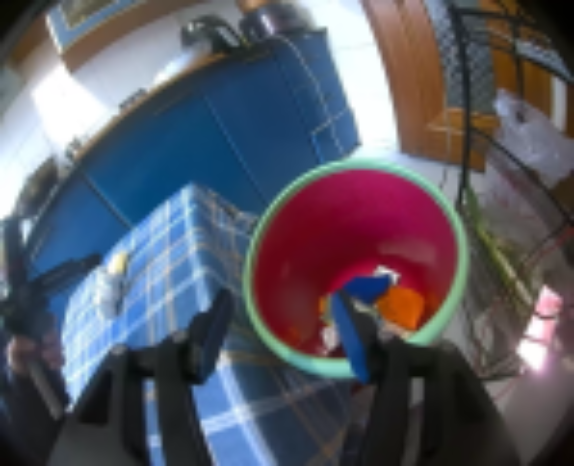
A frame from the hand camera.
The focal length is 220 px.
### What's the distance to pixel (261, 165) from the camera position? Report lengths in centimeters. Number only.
86.9

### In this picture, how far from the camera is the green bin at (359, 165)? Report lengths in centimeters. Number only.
25.9

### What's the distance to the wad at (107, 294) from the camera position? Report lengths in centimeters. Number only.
24.6

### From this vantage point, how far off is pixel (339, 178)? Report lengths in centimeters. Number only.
28.1

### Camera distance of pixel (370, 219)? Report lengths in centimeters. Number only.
31.9

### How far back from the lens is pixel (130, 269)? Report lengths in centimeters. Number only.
31.3

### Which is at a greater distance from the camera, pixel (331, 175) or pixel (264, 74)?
pixel (264, 74)

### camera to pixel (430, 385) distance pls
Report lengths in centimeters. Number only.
5.1

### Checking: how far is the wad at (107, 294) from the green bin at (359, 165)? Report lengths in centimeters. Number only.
40.7

